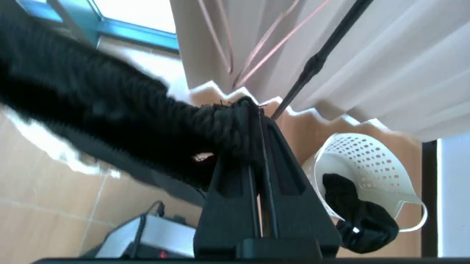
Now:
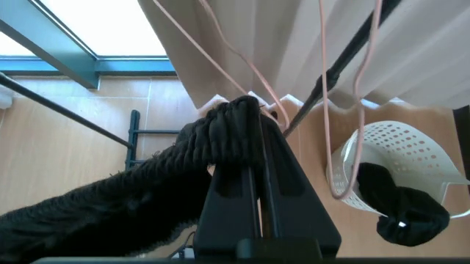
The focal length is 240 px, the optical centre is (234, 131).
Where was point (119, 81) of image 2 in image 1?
[119, 46]
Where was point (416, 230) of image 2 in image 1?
[367, 238]
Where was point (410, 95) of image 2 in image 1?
[388, 119]
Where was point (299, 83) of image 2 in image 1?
[290, 85]
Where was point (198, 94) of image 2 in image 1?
[194, 76]
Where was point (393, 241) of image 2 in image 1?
[346, 246]
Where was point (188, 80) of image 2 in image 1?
[188, 55]
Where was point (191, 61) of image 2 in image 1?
[195, 36]
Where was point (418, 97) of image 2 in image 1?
[394, 122]
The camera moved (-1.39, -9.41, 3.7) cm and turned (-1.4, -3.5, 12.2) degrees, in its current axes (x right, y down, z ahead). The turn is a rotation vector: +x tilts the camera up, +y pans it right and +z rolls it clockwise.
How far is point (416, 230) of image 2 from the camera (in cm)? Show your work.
In image 1: (367, 238)
Lens distortion: small
Without the rotation = (367, 238) rotated by (1.4, 3.5, -12.2) degrees = (405, 202)
Disparity in y = 202 - 230 = -28 px
Pixels from centre = 202 - 131 = 71 px
Depth = (focal length * move down - pixels from centre * move ahead) / disparity = (240 * (-9.41) - 71 * 3.7) / (-28) = (-2258.4 - 262.7) / (-28) = -2521.1 / (-28) = 90.0 cm
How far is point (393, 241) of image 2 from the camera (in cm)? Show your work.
In image 1: (346, 246)
Lens distortion: small
Without the rotation = (346, 246) rotated by (1.4, 3.5, -12.2) degrees = (385, 214)
Disparity in y = 214 - 241 = -27 px
Pixels from centre = 214 - 131 = 83 px
Depth = (focal length * move down - pixels from centre * move ahead) / disparity = (240 * (-9.41) - 83 * 3.7) / (-27) = (-2258.4 - 307.1) / (-27) = -2565.5 / (-27) = 95.0 cm
